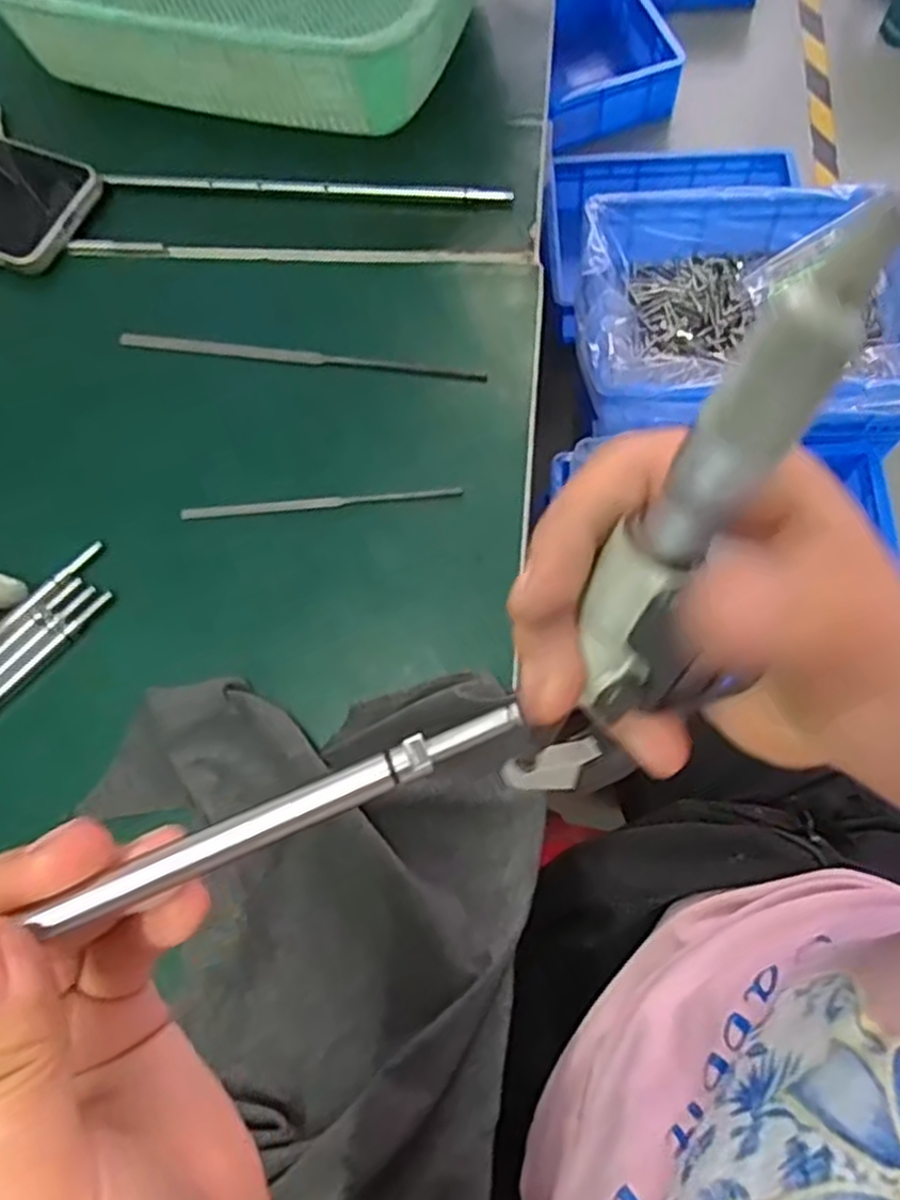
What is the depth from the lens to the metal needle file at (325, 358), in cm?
42.1
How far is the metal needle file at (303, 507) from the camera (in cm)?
39.0
